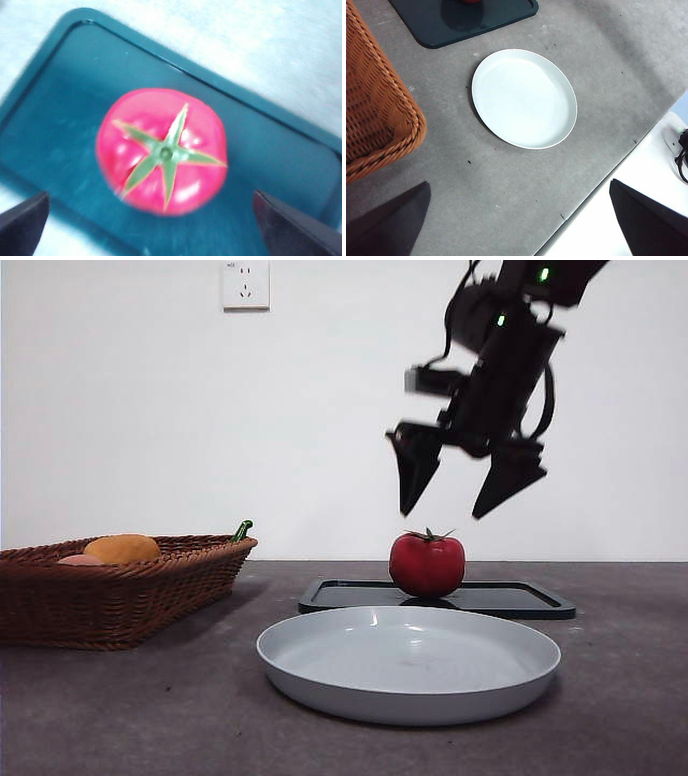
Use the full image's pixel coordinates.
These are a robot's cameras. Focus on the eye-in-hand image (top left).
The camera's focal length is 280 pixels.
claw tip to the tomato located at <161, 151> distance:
1.2 inches
